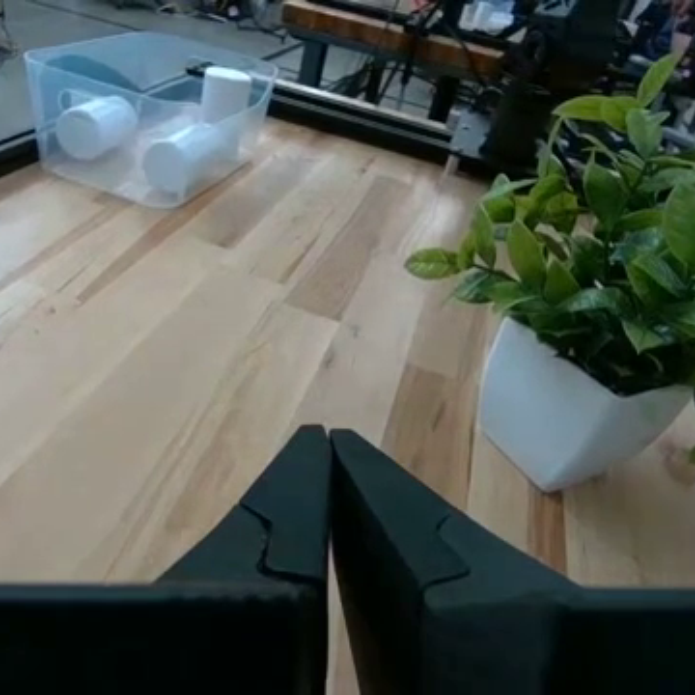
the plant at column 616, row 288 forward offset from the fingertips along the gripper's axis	5.1 inches
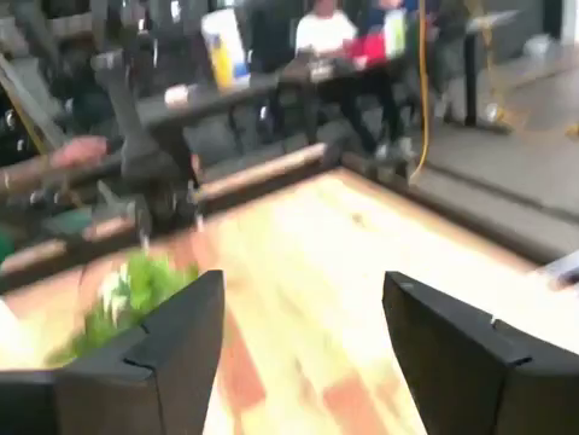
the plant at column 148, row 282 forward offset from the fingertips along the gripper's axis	6.4 inches
